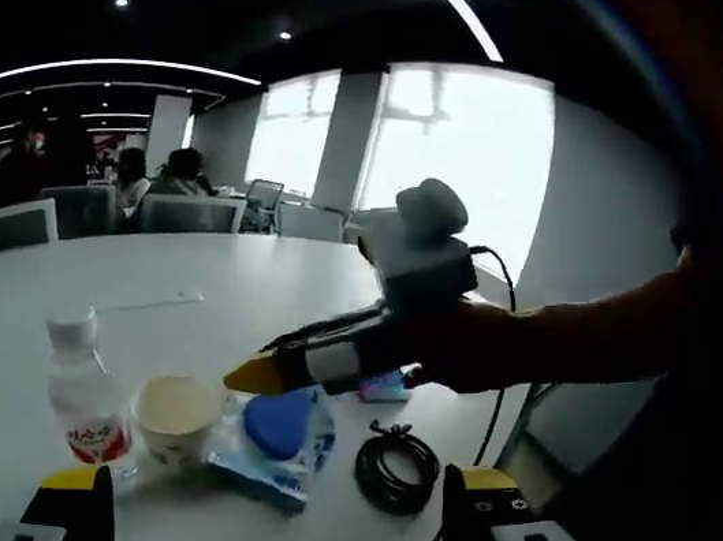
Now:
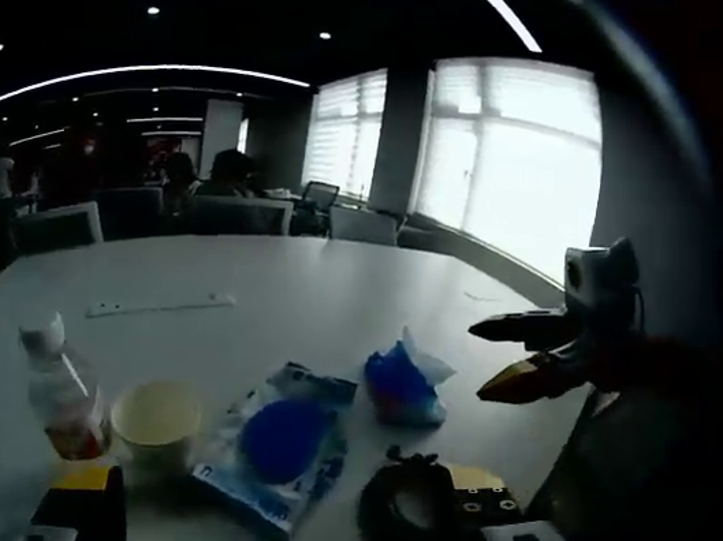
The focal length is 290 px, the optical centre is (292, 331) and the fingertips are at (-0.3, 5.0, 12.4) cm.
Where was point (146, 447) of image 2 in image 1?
[173, 437]
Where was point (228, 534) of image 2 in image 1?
[244, 511]
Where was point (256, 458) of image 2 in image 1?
[259, 440]
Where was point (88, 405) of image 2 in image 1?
[116, 399]
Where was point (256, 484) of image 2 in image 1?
[265, 462]
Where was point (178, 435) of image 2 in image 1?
[203, 422]
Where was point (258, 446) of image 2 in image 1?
[259, 429]
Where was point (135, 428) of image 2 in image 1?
[161, 419]
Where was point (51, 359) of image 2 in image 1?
[83, 355]
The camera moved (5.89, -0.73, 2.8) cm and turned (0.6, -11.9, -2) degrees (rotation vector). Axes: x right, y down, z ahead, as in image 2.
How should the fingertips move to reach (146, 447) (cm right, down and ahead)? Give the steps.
In image 1: (173, 437)
Lens distortion: too large to triangulate
Estimated depth ≈ 19.3 cm
Right of the camera ≈ -11.3 cm
Down from the camera ≈ 9.0 cm
Offset = (right, down, depth) − fingertips = (-11.3, 9.0, 19.3) − (-0.3, 5.0, 12.4) = (-11.0, 4.0, 6.9) cm
Would the fingertips close on that exact spot? no
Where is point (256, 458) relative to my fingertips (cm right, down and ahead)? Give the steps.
In image 1: (259, 440)
Lens distortion: small
Corrected for the turn = (259, 440) rotated by (-0.6, 11.9, 2) degrees = (316, 443)
Disparity in x = 316 − 256 = 60 px
Pixels from centre = 316 − 292 = 24 px
Depth = (focal length × move right − pixels from centre × move ahead) / disparity = (290 × 5.89 − 24 × 2.8) / 60 = (1708.1 − 67.2) / 60 = 1640.9 / 60 = 27.3 cm
Right of the camera ≈ -3.6 cm
Down from the camera ≈ 12.8 cm
Offset = (right, down, depth) − fingertips = (-3.6, 12.8, 27.3) − (-0.3, 5.0, 12.4) = (-3.3, 7.8, 14.9) cm
Would the fingertips close on that exact spot? no
